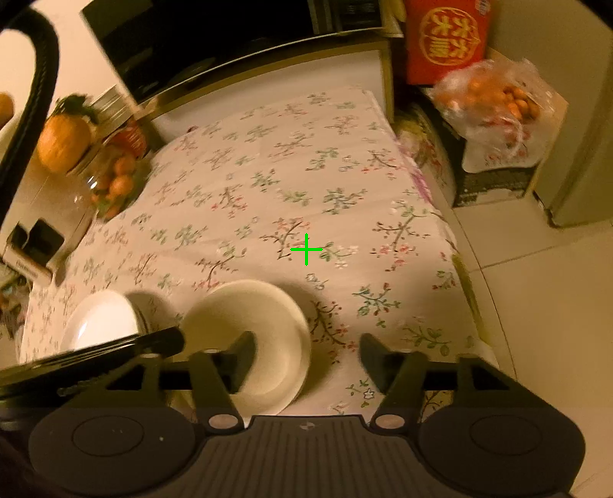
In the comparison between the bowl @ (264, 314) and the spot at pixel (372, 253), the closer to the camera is the bowl @ (264, 314).
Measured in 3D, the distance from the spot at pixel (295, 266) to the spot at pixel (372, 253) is 0.080 metres.
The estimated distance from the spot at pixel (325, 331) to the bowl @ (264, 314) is 0.080 metres.
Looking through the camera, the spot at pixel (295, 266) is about 0.292 metres away.
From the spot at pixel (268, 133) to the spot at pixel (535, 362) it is 0.690 metres.
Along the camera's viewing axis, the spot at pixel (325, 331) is 0.251 metres out.
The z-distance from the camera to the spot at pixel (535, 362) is 0.434 metres.
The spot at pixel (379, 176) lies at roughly 0.323 metres from the camera.
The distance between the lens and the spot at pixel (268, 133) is 0.422 metres.
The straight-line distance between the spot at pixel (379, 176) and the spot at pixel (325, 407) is 0.261 metres.
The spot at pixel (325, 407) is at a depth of 0.219 metres.
